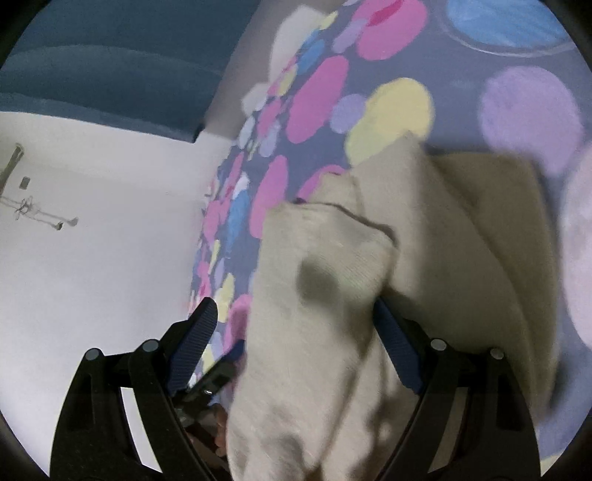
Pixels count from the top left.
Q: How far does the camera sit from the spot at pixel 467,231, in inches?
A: ~3.3 in
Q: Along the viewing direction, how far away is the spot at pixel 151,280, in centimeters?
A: ~99.8 cm
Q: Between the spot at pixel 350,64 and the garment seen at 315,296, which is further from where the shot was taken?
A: the spot at pixel 350,64
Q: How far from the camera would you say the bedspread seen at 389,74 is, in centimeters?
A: ~16.0 cm
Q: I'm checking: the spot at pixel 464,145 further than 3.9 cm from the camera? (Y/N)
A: Y
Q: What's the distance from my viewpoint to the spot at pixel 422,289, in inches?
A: ~3.9 in
